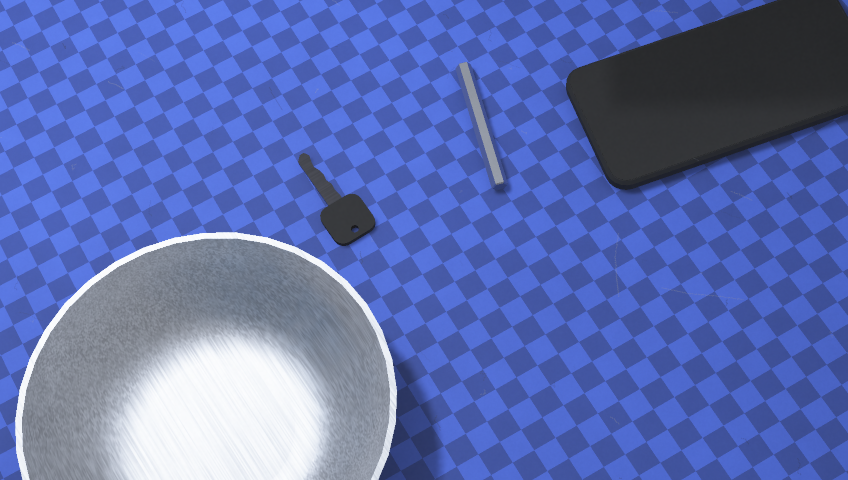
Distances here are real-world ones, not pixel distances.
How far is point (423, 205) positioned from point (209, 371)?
13.5cm

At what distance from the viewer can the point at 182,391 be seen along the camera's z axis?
0.732 metres

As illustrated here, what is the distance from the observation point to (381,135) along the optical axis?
79.1 cm

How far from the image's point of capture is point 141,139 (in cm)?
79.8

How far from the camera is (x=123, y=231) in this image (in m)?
0.776

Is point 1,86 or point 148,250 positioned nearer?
point 148,250

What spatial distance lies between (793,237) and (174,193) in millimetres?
311

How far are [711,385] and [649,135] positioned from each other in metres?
0.133

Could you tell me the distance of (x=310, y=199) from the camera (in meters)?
0.777

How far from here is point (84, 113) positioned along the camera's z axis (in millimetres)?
807

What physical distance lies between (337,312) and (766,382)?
20.4 cm

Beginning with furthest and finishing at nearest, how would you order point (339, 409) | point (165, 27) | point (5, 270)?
point (165, 27) > point (5, 270) > point (339, 409)

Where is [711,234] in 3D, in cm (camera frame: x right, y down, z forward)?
(14.2, -0.3, 75.5)

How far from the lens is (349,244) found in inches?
30.11

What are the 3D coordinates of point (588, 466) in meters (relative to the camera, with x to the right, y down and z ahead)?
(0.076, 0.105, 0.709)

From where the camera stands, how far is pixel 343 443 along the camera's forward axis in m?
0.708

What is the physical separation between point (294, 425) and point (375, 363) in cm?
5.2

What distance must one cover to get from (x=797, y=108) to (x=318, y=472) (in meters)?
0.301

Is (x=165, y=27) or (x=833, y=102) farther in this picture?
(x=165, y=27)

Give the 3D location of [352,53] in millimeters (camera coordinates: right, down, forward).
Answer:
(-38, -99, 813)

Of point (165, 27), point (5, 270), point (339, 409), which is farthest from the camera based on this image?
point (165, 27)

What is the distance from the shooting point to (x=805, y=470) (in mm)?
702
